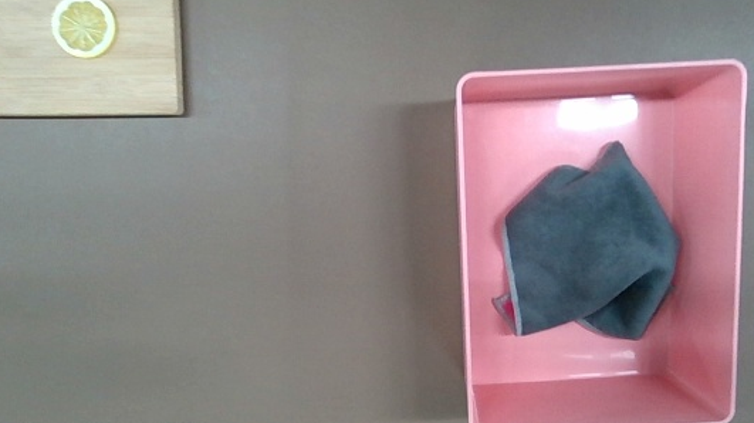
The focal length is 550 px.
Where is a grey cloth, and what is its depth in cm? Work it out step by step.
Pixel: (588, 239)
Edge pixels: (503, 235), (679, 242)
Apparent size = √((679 − 503)² + (242 − 235)²) = 176 px
Physical size ≈ 17.1 cm
Distance = focal length × physical size ÷ apparent size = 550 × 17.1 ÷ 176 = 53.4 cm
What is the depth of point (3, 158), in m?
0.550
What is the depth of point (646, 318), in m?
0.557
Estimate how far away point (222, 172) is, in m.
0.555
